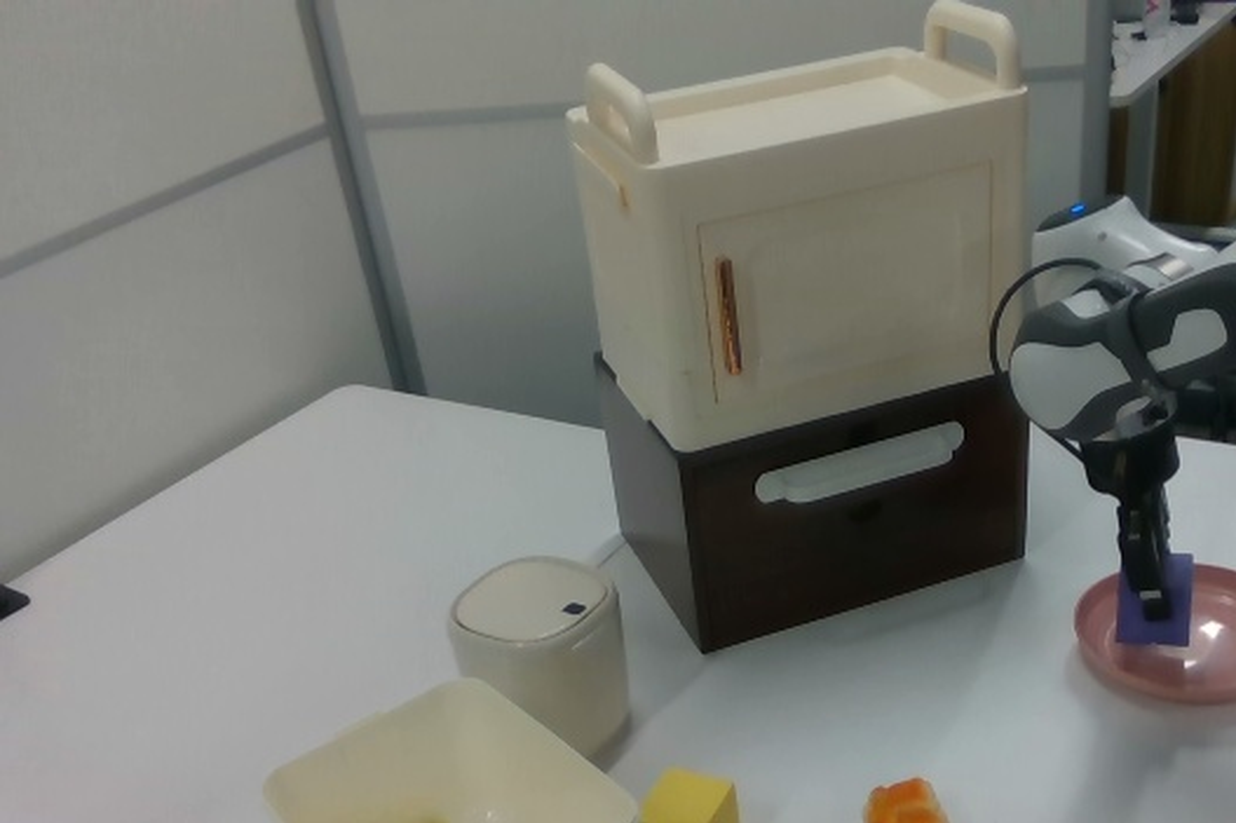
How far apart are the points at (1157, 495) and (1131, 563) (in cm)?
7.8
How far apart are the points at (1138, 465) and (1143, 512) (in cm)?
4.1
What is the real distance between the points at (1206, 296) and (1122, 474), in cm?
31.4
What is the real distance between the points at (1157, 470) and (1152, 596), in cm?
11.4
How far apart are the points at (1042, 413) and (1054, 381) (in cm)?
3.3
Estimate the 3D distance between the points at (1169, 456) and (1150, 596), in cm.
12.3
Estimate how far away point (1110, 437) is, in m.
1.130
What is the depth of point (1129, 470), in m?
1.147
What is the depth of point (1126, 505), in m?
1.163
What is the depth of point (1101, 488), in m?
1.172
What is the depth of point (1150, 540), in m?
1.140
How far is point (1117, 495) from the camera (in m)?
1.163
